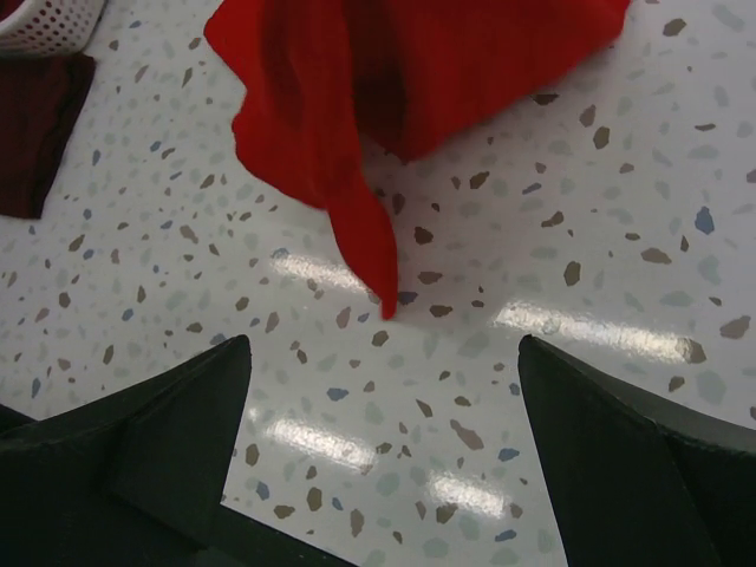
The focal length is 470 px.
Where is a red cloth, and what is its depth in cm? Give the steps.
Position in the image: (43, 91)
Edges: (47, 58), (47, 193)
Size in the image = 193 - 58 = 135 px
Actual size: about 17.5 cm
Distance from the camera = focal length * actual size / size in the image = 470 * 17.5 / 135 = 60.9 cm
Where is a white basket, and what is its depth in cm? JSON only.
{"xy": [45, 28], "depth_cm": 54.8}
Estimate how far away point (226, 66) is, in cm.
52.2
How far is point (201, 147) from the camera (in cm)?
50.8
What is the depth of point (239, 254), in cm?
46.3
